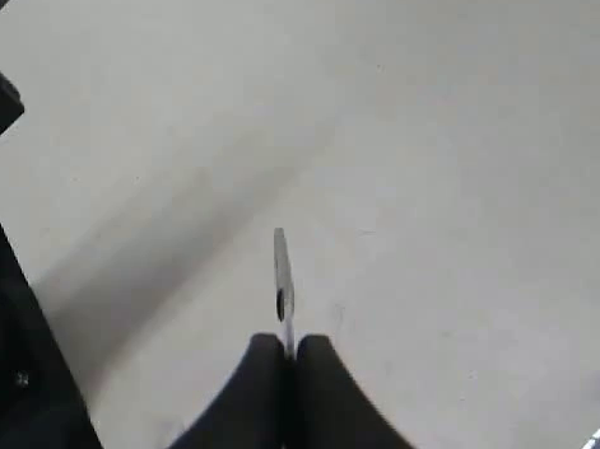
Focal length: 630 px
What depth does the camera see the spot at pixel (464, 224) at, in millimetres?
Approx. 348 mm
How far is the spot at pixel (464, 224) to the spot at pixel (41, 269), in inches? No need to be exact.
Approx. 12 in
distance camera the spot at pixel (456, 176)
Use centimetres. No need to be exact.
Approx. 36 cm
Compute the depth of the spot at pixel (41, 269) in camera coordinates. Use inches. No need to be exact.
Approx. 19 in
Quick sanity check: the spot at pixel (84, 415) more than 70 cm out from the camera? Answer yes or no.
No
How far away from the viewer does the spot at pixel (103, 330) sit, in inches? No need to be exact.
Approx. 17 in
